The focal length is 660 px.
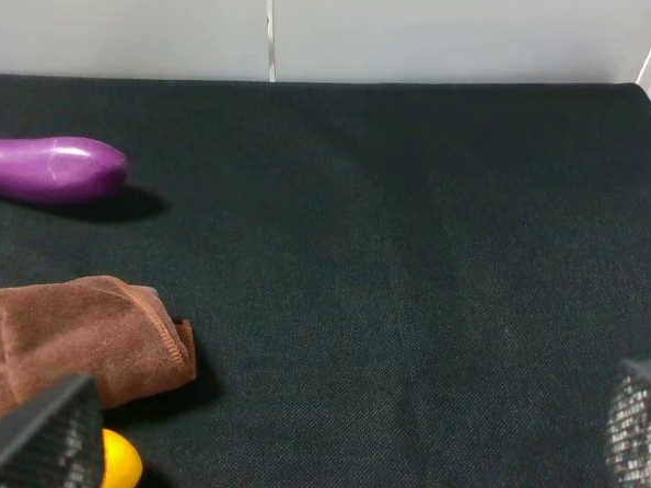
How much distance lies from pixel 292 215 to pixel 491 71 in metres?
0.29

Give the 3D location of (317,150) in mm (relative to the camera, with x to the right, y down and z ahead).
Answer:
(-7, -82, 585)

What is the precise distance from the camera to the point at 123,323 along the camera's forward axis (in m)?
0.39

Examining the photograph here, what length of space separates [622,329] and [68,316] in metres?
0.36

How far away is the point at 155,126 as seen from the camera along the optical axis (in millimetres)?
607

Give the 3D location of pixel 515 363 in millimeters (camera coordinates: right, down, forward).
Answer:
(125, 79, 438)

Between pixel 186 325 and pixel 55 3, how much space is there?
14.45 inches

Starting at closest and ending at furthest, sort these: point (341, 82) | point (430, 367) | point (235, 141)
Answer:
point (430, 367), point (235, 141), point (341, 82)

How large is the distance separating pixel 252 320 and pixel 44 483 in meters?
0.36

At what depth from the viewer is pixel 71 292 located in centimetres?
40.5

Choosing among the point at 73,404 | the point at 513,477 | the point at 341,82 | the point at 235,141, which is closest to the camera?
the point at 73,404

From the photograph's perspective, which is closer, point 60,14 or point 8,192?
point 8,192

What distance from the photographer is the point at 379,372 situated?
43.0cm

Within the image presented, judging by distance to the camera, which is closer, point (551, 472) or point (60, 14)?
point (551, 472)

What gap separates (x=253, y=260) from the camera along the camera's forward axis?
1.621ft

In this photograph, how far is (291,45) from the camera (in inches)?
25.37

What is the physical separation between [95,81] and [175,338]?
0.36m

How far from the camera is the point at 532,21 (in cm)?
63.9

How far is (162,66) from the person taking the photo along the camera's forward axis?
2.178 feet

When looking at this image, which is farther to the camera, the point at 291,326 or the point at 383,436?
the point at 291,326

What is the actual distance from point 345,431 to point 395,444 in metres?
0.03

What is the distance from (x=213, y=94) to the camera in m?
0.64

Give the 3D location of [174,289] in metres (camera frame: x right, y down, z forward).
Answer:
(-0.107, 0.032, 0.475)
